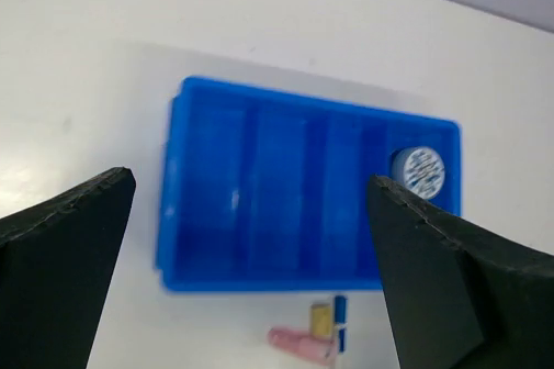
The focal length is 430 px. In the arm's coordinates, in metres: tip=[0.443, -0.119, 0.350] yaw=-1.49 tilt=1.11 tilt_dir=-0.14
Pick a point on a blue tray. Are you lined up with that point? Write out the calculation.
Blue tray: at (268, 167)
Where the gripper would land if lowered vertically: (132, 199)
Gap right in the picture ≈ 0.152 m
Gap up in the picture ≈ 0.041 m
Picture right, in the arm's axes = (cos(yaw), sin(yaw)) = (cos(-1.49), sin(-1.49)) = (0.081, -0.997)
Picture up, in the arm's axes = (-sin(yaw), cos(yaw)) = (0.997, 0.081)
Move = gap right × picture right + gap up × picture up = 0.152 × (0.081, -0.997) + 0.041 × (0.997, 0.081) = (0.053, -0.148) m
Target = tip + move = (0.443, -0.119) + (0.053, -0.148) = (0.496, -0.267) m
Distance to move = √(0.053² + (-0.148)²) = 0.157 m
Lined up (within 0.02 m)? 0.157 ≥ 0.02, so no
